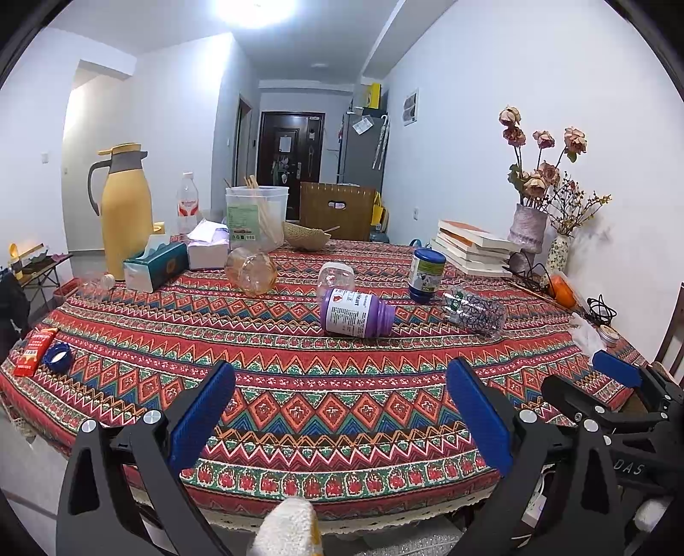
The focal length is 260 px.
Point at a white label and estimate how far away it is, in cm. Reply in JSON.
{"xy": [355, 312], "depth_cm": 34.5}
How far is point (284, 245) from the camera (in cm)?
76.4
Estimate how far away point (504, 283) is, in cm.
64.0
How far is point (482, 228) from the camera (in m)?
1.198
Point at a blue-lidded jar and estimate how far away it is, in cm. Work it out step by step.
Pixel: (426, 274)
Endpoints: (410, 272), (441, 279)
Size in pixels = √((441 − 410)² + (279 − 272)²) = 32 px
Physical size ≈ 6.0 cm
Distance = focal length × physical size / size in pixels = 260 × 6.0 / 32 = 48.8 cm
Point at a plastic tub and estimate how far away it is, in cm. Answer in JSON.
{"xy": [255, 218], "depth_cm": 65.3}
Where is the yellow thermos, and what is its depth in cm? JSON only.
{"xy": [124, 214], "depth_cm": 40.1}
